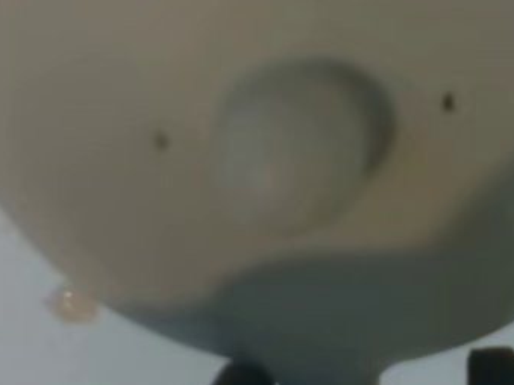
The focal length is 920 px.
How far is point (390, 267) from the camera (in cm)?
10.1
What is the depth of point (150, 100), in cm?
9.4
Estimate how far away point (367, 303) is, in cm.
10.3
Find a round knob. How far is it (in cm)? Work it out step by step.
Pixel: (305, 129)
Endpoints: (275, 232), (324, 62)
Apparent size = √((324 - 275)² + (232 - 62)²) = 177 px
True size ≈ 1.9 cm
Depth = focal length · true size / apparent size = 920 · 1.9 / 177 = 9.9 cm
